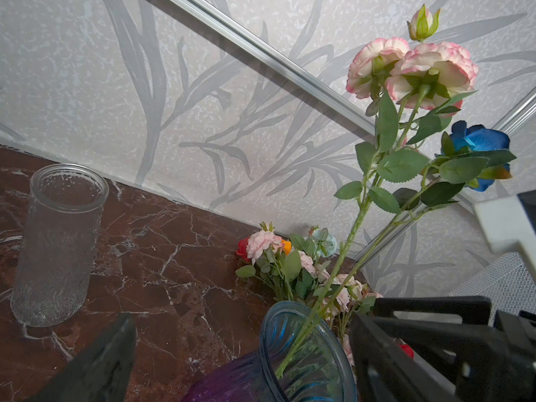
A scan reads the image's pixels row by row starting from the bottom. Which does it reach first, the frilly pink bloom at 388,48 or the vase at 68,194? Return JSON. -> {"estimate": "the vase"}
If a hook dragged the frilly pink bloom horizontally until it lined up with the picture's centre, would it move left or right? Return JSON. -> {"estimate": "left"}
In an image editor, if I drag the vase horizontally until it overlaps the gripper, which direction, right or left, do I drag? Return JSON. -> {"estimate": "right"}
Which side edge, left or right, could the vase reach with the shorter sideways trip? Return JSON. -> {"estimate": "left"}
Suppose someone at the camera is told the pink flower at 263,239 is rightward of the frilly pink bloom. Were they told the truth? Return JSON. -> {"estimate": "no"}
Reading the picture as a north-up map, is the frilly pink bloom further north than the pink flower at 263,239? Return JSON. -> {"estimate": "yes"}
